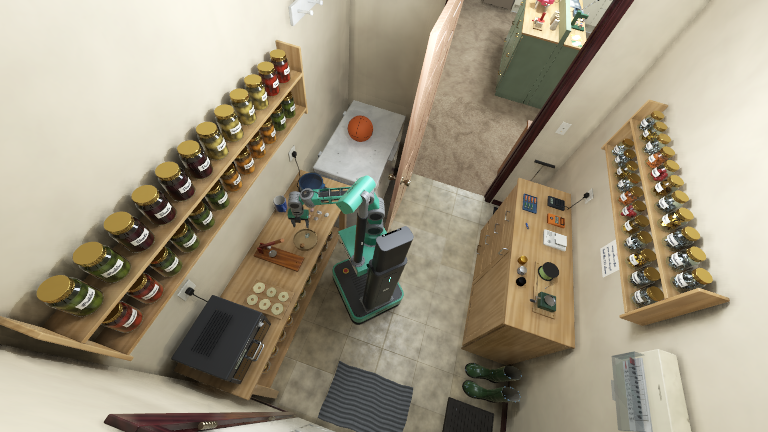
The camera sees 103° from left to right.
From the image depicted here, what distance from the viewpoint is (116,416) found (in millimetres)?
500

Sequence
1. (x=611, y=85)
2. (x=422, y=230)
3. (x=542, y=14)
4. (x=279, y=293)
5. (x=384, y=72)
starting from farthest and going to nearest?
1. (x=542, y=14)
2. (x=422, y=230)
3. (x=384, y=72)
4. (x=611, y=85)
5. (x=279, y=293)

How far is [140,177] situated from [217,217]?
36.5 centimetres

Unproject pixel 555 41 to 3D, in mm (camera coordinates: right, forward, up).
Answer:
(2102, 3807, 2139)

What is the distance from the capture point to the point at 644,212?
165.8cm

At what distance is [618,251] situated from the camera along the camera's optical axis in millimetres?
1590

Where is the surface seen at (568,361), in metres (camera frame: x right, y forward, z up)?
(1.108, 1.865, -0.874)

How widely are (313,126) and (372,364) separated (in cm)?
192.9

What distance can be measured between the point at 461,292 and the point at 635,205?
161.0 cm

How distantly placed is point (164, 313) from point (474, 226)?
2.761m

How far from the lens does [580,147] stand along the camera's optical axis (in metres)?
2.599

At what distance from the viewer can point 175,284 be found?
1.197 metres

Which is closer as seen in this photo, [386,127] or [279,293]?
[279,293]

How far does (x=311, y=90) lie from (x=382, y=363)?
213.7 centimetres

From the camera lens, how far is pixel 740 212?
1.180m

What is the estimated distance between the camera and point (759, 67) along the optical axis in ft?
4.246

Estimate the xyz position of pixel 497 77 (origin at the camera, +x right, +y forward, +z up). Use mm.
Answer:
(1777, 4862, 2168)

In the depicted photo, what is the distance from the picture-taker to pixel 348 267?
2638mm

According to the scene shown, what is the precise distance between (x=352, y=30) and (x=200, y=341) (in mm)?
2341

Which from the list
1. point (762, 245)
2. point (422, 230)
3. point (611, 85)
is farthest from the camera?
point (422, 230)

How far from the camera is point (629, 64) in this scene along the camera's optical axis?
2.044 m

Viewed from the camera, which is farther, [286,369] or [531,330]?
[286,369]

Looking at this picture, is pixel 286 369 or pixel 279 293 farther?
pixel 286 369
